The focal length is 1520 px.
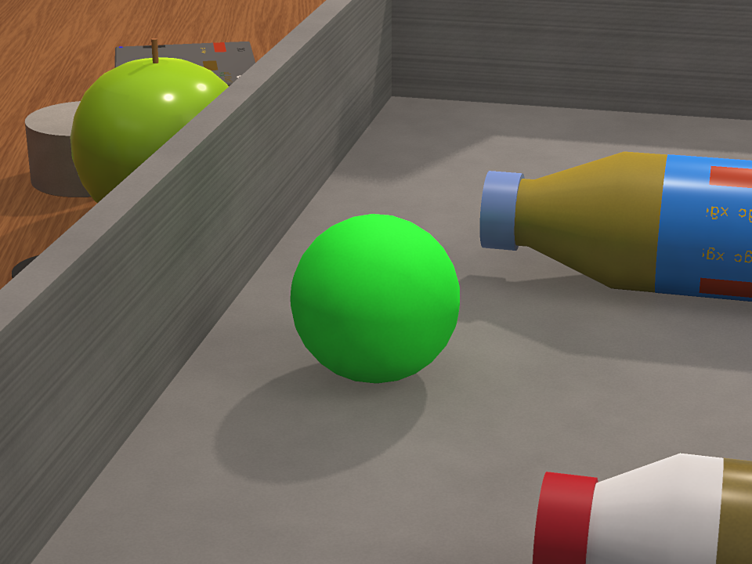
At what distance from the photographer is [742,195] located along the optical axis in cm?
54.6

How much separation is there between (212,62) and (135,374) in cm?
35.3

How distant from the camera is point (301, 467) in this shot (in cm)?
46.4

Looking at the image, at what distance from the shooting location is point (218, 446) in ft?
1.561

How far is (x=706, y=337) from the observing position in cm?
54.6

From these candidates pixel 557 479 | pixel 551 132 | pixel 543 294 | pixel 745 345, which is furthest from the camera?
pixel 551 132

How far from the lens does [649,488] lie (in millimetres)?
371

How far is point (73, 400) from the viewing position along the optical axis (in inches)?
17.15

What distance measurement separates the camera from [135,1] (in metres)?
1.025

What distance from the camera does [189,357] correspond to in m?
0.531

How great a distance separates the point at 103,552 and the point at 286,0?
662mm

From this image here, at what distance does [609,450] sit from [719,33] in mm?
354

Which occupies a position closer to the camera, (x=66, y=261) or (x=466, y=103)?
(x=66, y=261)

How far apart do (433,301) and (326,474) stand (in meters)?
0.068

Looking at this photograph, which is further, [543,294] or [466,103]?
[466,103]

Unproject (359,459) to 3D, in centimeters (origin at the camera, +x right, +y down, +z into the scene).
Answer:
(-0.5, 5.5, 46.8)

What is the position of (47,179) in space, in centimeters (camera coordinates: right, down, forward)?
(-14.9, -4.6, 68.6)
